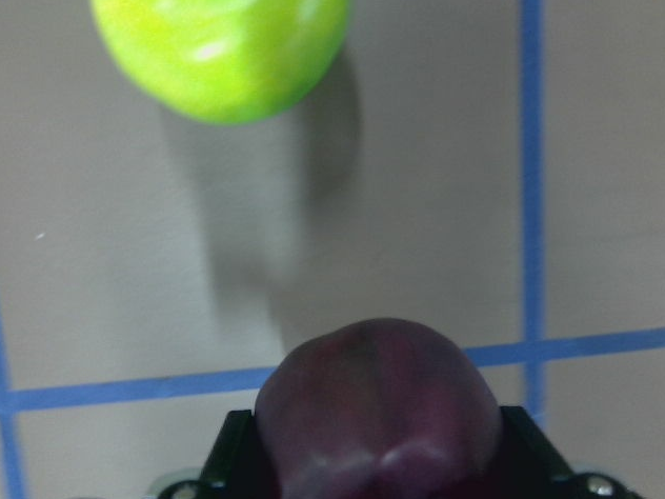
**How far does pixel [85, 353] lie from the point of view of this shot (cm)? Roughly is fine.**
Its depth is about 22 centimetres.

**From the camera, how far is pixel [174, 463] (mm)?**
The depth is 233 millimetres.

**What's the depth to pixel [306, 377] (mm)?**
138 millimetres or so.

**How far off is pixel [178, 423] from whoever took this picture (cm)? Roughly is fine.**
23 centimetres.

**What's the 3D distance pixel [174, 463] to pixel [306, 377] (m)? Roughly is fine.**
roughly 0.13 metres

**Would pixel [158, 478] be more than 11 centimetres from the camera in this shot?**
Yes.

